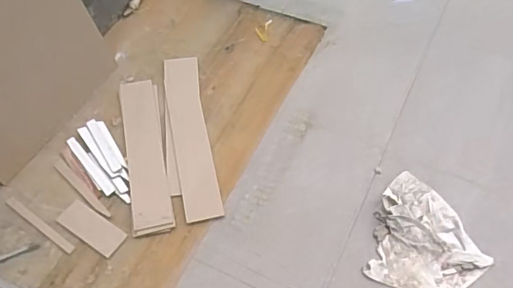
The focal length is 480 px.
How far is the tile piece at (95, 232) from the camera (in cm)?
139.9
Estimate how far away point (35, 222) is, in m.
1.41
